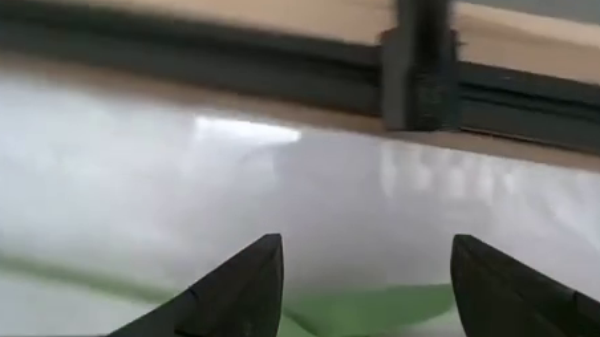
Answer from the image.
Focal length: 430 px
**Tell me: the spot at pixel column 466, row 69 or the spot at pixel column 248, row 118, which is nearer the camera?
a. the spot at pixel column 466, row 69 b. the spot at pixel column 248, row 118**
a.

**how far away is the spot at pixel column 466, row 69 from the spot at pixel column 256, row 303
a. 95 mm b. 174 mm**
a.

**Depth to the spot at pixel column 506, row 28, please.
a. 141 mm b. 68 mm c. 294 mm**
a.

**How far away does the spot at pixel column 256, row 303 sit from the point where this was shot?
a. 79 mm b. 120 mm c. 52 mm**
a.

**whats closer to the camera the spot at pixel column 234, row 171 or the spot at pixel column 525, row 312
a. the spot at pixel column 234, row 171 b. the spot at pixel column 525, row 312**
b.

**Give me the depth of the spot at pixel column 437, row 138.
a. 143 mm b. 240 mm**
a.

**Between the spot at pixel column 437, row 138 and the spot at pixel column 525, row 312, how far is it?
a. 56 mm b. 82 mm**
b.

